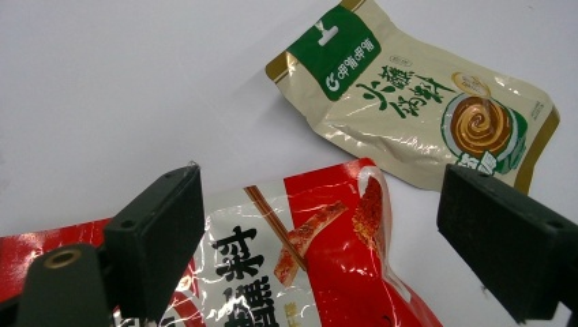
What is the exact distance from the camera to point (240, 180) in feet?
0.614

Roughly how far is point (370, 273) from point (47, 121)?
0.234m

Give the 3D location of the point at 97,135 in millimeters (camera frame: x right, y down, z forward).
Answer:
(-132, -19, 202)

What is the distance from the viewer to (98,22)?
25.0cm

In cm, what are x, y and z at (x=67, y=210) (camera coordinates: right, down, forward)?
(-13.6, 2.9, 17.9)

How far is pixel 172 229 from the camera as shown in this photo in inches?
3.05

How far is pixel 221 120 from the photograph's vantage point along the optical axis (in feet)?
0.679

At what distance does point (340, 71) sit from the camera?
0.212 meters

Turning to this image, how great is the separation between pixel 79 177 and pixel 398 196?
0.203m

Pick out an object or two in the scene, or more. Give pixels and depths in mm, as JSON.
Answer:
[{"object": "green header", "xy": [330, 52], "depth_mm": 209}]

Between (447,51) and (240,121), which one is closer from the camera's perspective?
(240,121)

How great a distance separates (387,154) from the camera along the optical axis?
0.185m

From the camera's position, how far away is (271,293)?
0.147 metres

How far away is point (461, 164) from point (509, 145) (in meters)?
0.040

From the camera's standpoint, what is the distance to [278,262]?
151mm

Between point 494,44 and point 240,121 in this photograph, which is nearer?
point 240,121

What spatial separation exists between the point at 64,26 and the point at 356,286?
0.302 m

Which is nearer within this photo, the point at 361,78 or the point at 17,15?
the point at 361,78
